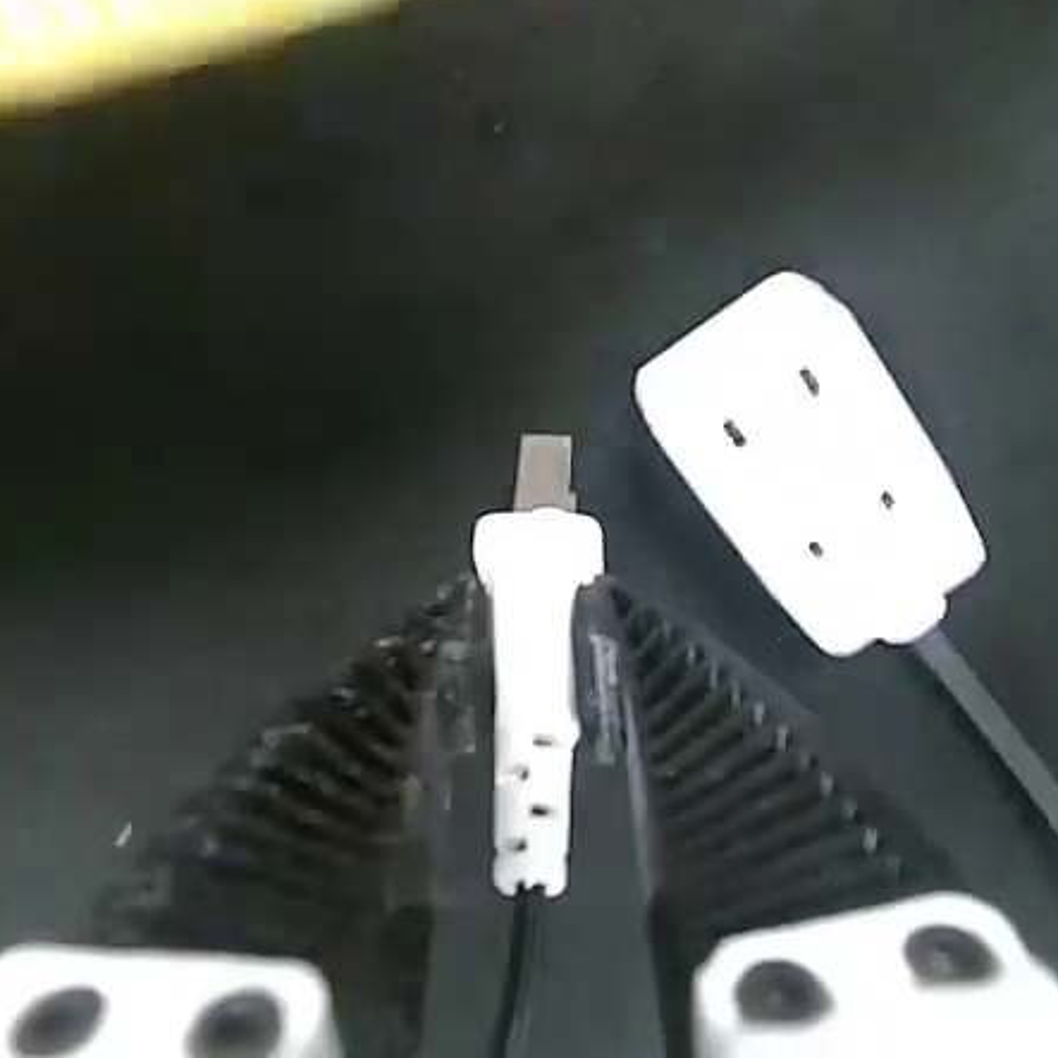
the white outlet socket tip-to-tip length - 55 millimetres.
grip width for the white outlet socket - 32 millimetres.
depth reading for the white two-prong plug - 125 millimetres.
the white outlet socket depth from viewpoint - 145 millimetres.
